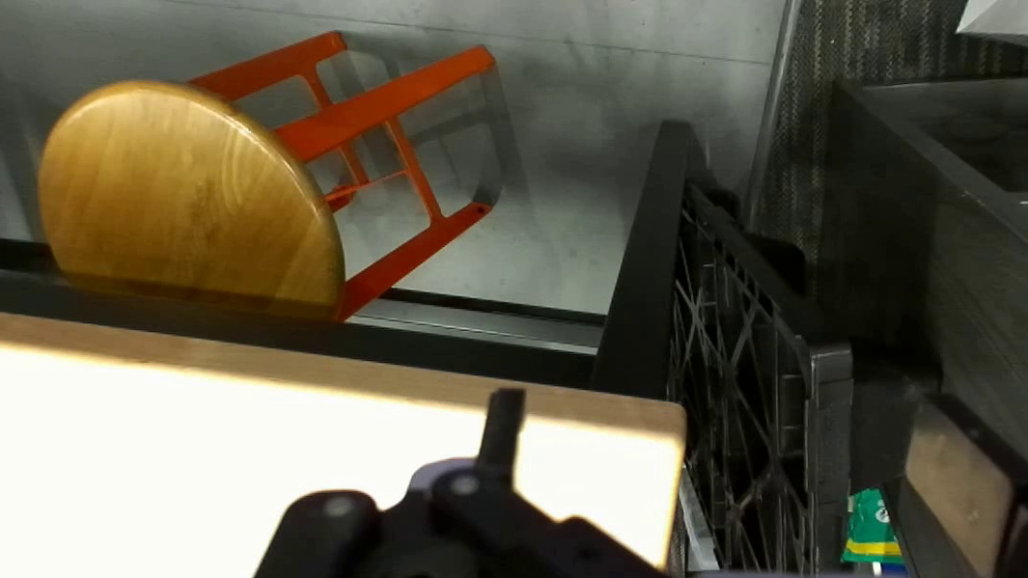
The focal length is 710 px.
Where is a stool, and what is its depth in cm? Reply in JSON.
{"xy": [187, 208], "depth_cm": 73.2}
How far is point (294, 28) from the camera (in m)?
1.296
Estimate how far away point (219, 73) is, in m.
0.949
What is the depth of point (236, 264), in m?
0.753
